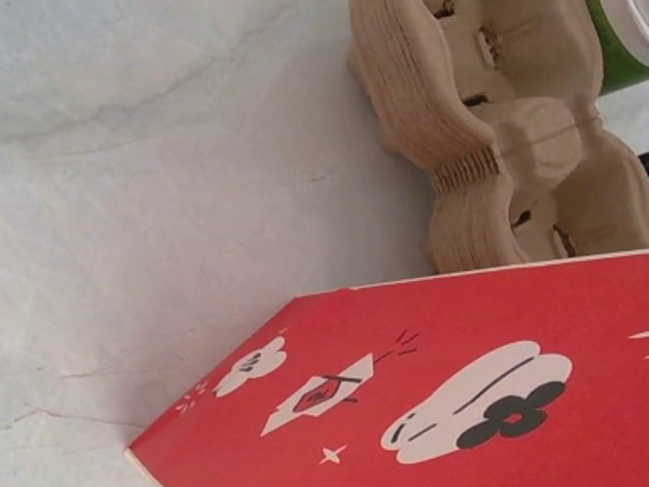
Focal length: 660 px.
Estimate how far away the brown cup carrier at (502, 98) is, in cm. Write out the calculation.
Physical span ≈ 11.1 cm
Endpoints: (383, 142), (601, 63)
Apparent span = √((601 − 383)² + (142 − 63)²) = 232 px
Distance = focal length × physical span / apparent span = 660 × 11.1 / 232 = 31.6 cm
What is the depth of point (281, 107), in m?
0.334
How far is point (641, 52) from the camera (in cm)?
30.9
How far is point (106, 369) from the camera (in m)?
0.290
